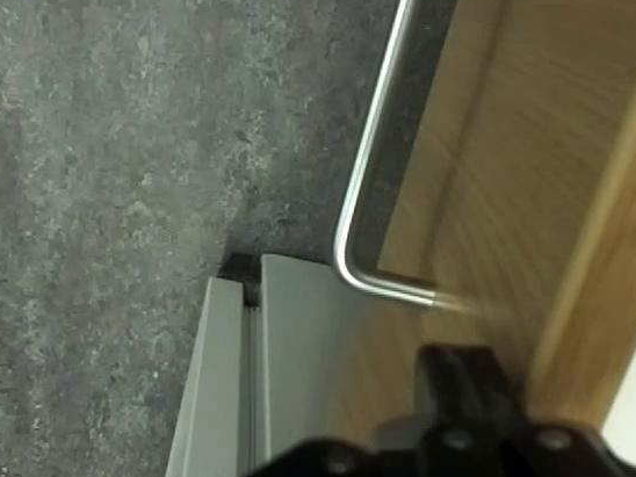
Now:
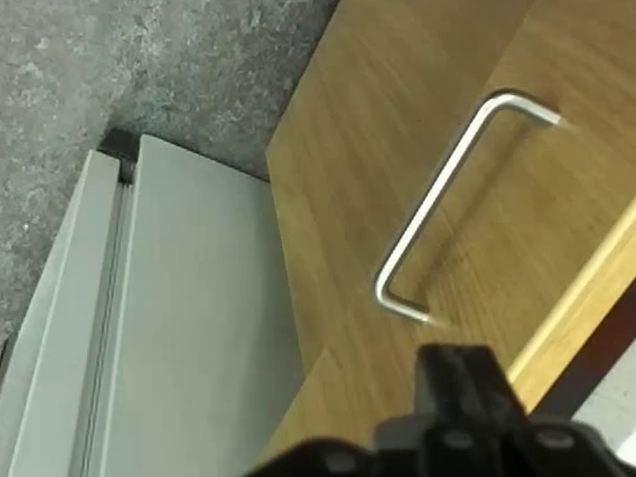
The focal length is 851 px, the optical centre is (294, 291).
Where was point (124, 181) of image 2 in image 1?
[250, 304]
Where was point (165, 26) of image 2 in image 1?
[269, 135]
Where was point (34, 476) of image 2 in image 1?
out of view
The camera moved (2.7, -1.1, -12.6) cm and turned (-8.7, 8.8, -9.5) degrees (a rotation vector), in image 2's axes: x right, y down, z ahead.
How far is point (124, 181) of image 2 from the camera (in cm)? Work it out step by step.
Match in image 1: (250, 304)
Lens distortion: small
Without the rotation = (250, 304) rotated by (8.7, -8.8, 9.5) degrees = (125, 155)
Shift in y = 155 − 181 = -26 px
Pixels from centre = 155 − 291 = -136 px
Depth = (focal length × move down − pixels from centre × move ahead) ÷ shift = (851 × (-1.1) − (-136) × (-12.6)) ÷ (-26) = (-936.1 − 1713.6) ÷ (-26) = -2649.7 ÷ (-26) = 101.9 cm
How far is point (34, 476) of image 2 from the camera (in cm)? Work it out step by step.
Match in image 1: out of view, so can't triangulate
Depth by eye ≈ 54.1 cm
